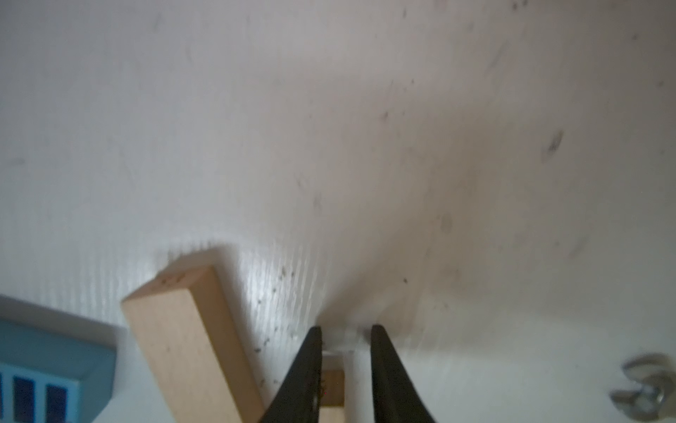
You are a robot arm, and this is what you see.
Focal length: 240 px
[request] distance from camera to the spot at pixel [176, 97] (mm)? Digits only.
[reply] 81
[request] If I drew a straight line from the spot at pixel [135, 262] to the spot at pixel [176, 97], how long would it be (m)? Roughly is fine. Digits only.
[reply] 0.06
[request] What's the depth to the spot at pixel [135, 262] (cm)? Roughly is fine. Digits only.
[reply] 9
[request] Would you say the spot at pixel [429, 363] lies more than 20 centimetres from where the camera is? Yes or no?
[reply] No.
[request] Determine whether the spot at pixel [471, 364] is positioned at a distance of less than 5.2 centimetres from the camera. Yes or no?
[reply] No.
